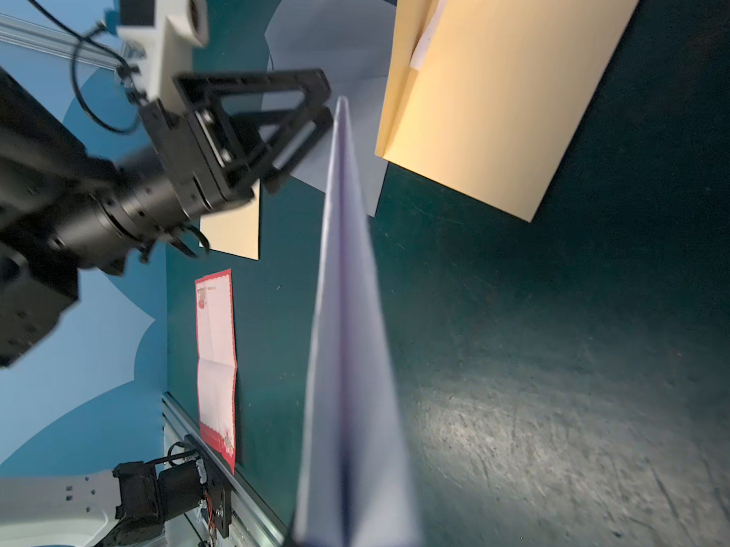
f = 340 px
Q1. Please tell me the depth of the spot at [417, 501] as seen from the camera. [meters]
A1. 0.237 m

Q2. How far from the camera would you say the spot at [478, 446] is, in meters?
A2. 0.205 m

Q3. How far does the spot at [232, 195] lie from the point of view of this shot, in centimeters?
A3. 19.4 cm

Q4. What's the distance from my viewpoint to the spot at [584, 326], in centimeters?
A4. 16.6 cm

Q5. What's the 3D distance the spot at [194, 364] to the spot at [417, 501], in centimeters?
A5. 47.9 cm

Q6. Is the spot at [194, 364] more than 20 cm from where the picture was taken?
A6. yep

